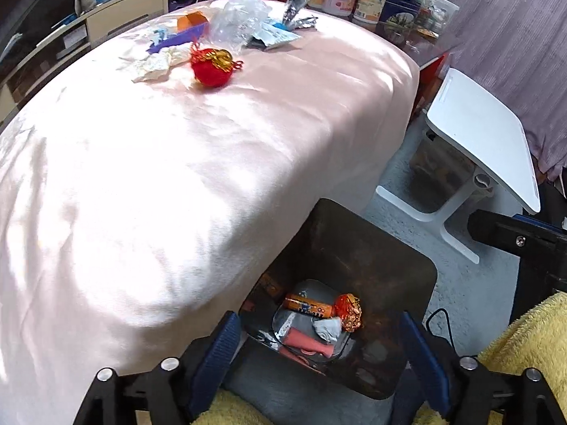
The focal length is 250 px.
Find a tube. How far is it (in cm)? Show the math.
Pixel: (308, 306)
Edge pixels: (284, 299), (334, 314)
Size in the image = √((334 - 284)² + (314 - 299)²) = 52 px
True size ≈ 10.0 cm
Distance = focal length · true size / size in the image = 250 · 10.0 / 52 = 48.1 cm
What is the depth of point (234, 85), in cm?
15.8
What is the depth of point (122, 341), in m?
0.08
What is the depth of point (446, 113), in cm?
44.7
